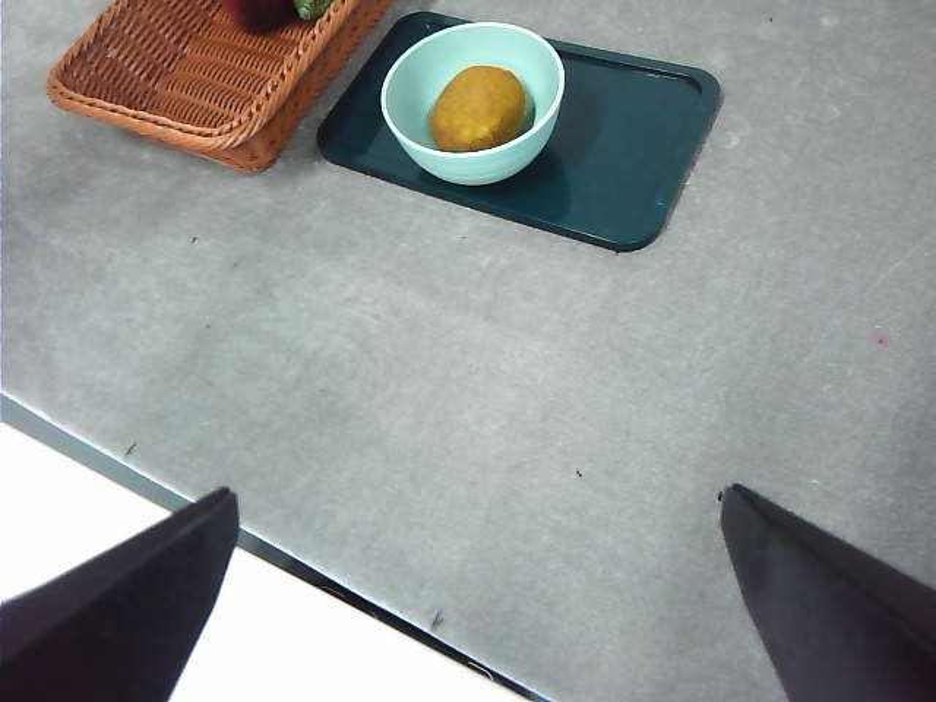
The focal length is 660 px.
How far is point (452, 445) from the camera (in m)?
0.382
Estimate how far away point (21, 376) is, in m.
0.442
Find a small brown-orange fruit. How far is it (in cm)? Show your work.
Location: (480, 108)
Edges: (433, 108), (527, 108)
Size in pixels = 527 - 433 = 94 px
Physical size ≈ 6.3 cm
Depth = focal length * physical size / size in pixels = 660 * 6.3 / 94 = 44.2 cm
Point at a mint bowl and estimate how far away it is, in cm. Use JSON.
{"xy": [407, 130], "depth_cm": 44.3}
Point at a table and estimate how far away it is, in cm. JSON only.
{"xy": [440, 397], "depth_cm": 39.6}
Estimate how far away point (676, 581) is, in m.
0.334
